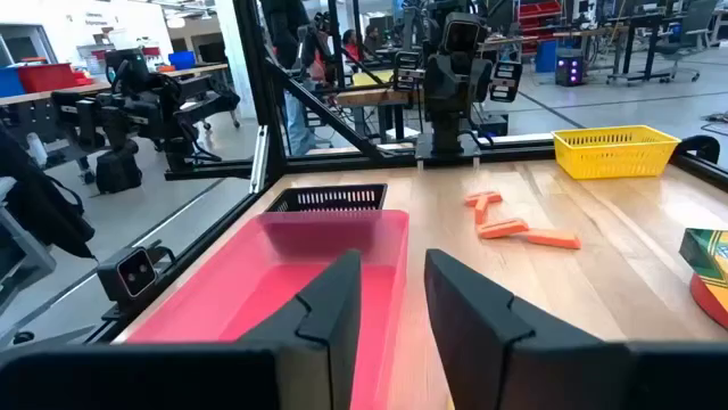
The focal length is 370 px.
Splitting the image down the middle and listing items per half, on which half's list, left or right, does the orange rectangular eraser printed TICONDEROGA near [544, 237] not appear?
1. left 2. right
1

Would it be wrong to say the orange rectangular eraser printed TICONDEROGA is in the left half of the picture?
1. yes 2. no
1

